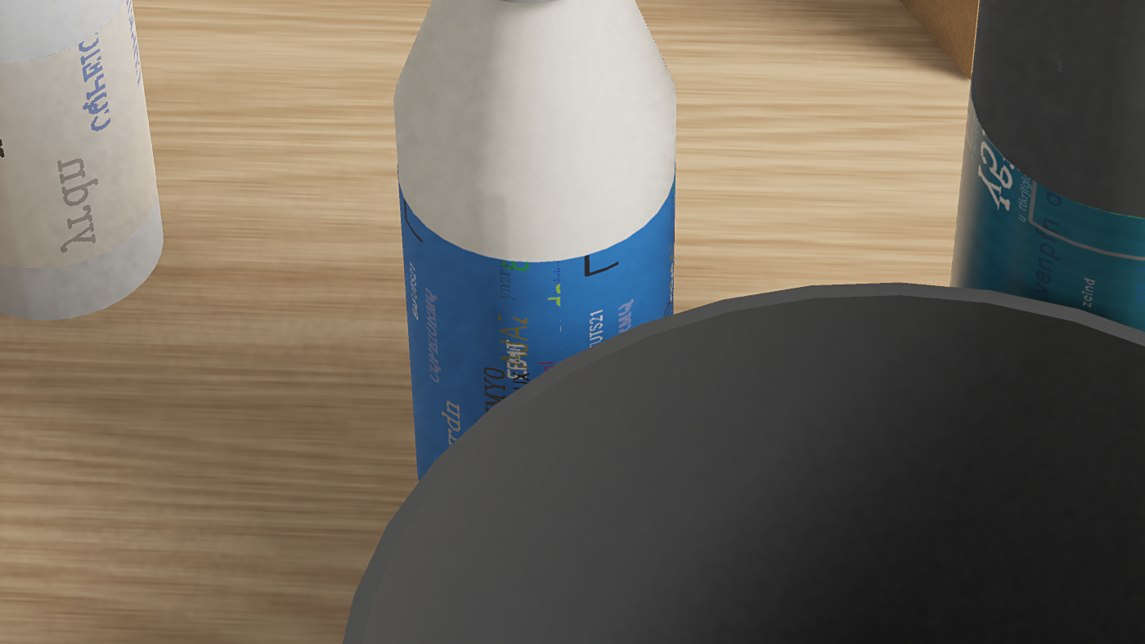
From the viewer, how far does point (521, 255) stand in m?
0.550

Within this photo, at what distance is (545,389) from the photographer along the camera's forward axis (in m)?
0.525

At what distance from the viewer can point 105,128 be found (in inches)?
25.29

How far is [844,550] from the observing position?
58.2cm

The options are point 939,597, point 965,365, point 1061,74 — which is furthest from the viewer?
point 939,597

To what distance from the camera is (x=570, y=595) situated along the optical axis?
0.563 metres

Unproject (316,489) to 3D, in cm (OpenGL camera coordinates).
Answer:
(-5.0, -3.2, -63.7)

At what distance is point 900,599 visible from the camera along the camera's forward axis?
591mm

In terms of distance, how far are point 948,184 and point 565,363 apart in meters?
0.189

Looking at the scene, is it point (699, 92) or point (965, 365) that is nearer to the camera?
point (965, 365)

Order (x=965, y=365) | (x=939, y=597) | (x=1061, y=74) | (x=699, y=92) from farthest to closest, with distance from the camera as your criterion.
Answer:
1. (x=699, y=92)
2. (x=939, y=597)
3. (x=965, y=365)
4. (x=1061, y=74)

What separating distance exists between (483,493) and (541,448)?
13 mm

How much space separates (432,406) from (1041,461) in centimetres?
11.0

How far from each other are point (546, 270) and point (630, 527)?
0.047 metres

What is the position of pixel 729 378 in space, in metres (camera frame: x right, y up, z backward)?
(0.026, -0.009, -0.547)

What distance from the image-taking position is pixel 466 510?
52.3 cm

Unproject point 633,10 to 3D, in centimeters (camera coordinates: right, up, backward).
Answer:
(1.0, 5.2, -54.1)

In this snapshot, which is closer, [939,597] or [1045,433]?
[1045,433]

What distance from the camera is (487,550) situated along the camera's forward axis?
0.535 metres

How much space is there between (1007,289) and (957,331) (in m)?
0.013

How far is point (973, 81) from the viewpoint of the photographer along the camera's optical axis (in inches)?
21.27

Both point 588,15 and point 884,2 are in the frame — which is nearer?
point 588,15

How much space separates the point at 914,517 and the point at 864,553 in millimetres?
13
